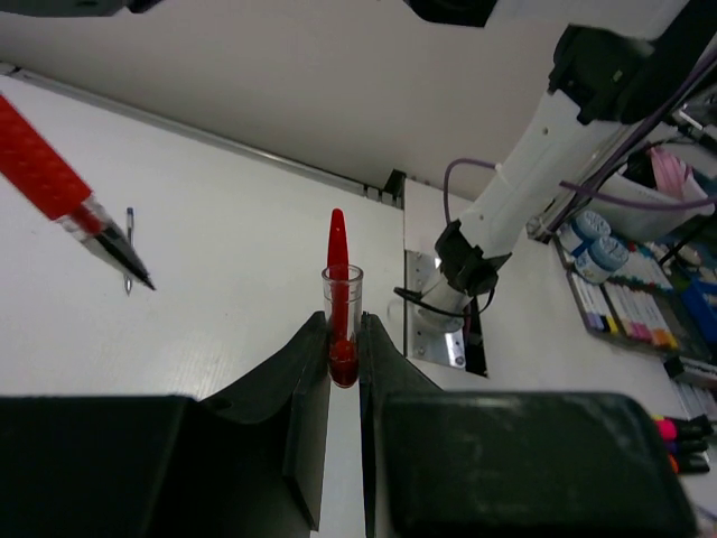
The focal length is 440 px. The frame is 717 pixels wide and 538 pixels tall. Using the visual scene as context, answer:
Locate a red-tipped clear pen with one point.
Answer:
(336, 241)

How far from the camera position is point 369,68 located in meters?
0.724

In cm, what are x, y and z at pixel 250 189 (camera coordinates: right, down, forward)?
(-17.8, -12.6, 69.8)

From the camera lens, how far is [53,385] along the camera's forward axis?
0.425m

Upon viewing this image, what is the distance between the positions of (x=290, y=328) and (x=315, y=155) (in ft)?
1.362

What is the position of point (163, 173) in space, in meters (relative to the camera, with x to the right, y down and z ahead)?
(-0.299, -0.144, 0.653)

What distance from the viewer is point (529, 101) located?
2.449ft

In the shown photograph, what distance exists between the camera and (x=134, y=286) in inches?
20.51

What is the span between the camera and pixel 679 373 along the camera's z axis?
2.486 feet

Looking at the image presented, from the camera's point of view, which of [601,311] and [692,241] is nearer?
[601,311]

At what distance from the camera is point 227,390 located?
0.277ft

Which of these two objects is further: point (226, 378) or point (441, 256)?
point (441, 256)

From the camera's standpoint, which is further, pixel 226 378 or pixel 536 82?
pixel 536 82

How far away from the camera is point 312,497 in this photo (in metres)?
0.098

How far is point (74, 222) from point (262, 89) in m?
0.742

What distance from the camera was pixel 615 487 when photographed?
30mm

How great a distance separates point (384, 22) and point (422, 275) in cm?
39.4

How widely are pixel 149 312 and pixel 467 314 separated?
0.419 metres
